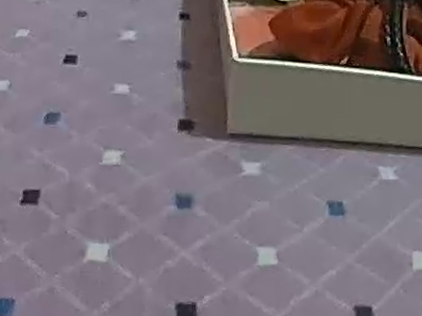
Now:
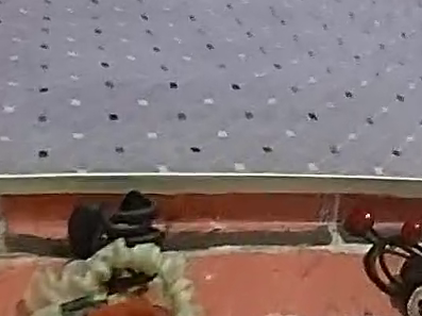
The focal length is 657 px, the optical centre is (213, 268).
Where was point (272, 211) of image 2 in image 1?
out of view
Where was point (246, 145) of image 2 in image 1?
out of view
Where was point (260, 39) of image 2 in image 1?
out of view
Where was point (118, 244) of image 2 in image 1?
out of view
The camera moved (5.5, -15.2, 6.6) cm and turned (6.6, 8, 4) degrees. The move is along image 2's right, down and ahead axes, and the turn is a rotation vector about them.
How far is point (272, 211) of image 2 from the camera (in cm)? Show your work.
Same point in image 1: out of view, so can't triangulate
Depth ~ 39.8 cm
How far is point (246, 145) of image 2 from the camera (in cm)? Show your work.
Same point in image 1: out of view, so can't triangulate
Depth ~ 47.0 cm
